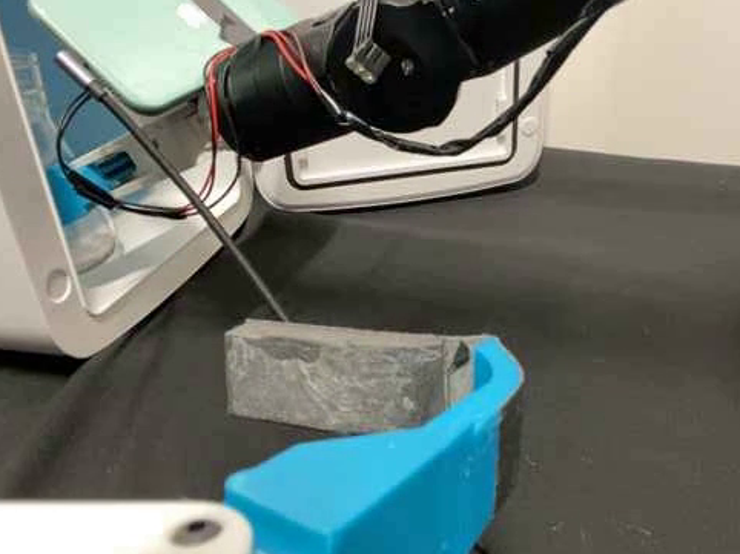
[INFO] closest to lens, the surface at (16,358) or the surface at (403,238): the surface at (16,358)
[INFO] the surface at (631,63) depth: 0.660 metres
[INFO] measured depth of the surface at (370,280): 0.499 metres
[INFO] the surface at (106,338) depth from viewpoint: 0.429 metres
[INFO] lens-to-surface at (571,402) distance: 0.357 metres
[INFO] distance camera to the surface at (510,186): 0.649 metres
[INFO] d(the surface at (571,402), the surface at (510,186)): 0.331 metres
